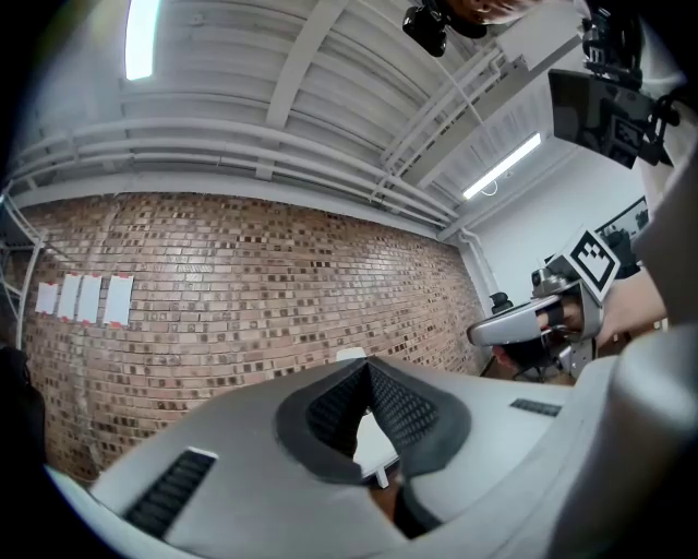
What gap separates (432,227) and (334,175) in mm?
2008

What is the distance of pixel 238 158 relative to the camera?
3.163 ft

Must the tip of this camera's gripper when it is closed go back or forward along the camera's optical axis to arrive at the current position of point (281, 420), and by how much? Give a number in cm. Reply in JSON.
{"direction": "back", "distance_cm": 6.5}

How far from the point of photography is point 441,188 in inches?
85.53

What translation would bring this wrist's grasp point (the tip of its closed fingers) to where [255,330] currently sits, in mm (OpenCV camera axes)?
(-598, 273, 729)

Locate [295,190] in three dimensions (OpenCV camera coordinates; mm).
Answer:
(-596, -797, 1416)

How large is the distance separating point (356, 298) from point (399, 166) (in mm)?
1595

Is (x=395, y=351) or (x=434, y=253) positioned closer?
(x=395, y=351)

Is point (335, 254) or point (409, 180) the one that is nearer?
point (335, 254)

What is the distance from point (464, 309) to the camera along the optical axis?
2.10 metres

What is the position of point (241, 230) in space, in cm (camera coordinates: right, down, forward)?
(-82.6, -30.8, 101.1)

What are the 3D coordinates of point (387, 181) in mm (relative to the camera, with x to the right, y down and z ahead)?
(331, -1016, 1658)

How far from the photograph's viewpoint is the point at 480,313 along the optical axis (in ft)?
7.76

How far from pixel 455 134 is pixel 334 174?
134.1 centimetres

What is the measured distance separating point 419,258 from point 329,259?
47.89 inches

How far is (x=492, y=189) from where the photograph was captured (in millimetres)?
1802

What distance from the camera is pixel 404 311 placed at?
4.881 ft

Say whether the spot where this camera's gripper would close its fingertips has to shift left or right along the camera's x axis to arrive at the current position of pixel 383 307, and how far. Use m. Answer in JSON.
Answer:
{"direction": "right", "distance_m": 0.214}

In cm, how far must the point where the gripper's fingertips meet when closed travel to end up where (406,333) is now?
143.6

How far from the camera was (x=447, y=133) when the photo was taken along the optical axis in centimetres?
130.3

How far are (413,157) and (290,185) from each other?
1314mm

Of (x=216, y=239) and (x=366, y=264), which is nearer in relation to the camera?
(x=216, y=239)

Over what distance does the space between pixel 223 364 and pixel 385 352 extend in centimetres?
109.1

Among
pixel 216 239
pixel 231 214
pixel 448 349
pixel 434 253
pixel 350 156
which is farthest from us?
pixel 434 253

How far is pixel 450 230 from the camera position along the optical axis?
2395mm

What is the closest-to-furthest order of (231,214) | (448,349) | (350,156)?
(231,214) < (350,156) < (448,349)

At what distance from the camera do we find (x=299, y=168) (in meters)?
1.31
